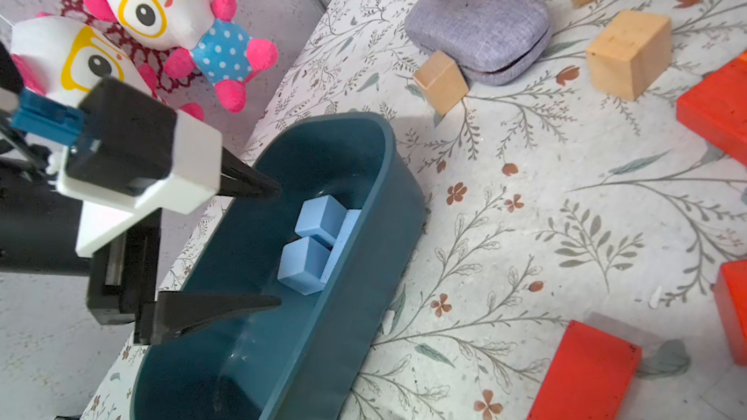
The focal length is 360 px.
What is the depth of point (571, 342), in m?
0.162
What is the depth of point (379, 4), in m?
0.472
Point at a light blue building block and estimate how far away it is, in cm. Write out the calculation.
Position in the image: (302, 260)
Endpoints: (298, 291), (308, 237)
Span in pixels = √((308 - 298)² + (291 - 237)²) = 55 px
Real span ≈ 4.3 cm
Distance = focal length × real span / span in pixels = 360 × 4.3 / 55 = 28.1 cm
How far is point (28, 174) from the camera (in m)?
0.176
